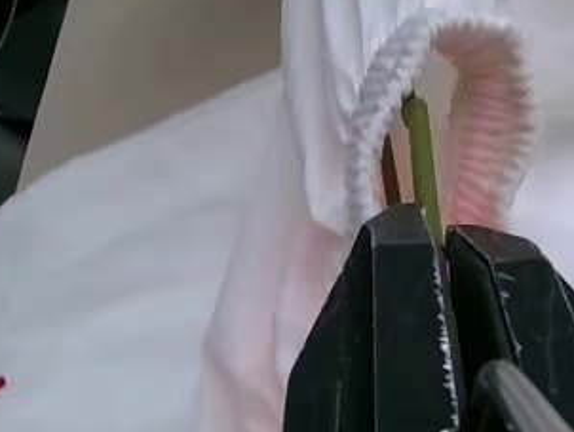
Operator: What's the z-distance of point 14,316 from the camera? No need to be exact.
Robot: 25 centimeters
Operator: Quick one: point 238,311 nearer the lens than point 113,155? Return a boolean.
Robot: true
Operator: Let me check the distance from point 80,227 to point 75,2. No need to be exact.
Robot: 9 centimeters
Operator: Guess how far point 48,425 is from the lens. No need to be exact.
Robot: 23 centimeters
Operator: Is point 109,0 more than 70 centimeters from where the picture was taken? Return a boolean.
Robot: false
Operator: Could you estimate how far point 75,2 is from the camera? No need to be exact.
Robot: 29 centimeters
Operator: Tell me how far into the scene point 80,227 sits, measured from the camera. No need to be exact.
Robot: 26 centimeters
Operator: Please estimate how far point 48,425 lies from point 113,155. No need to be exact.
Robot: 9 centimeters
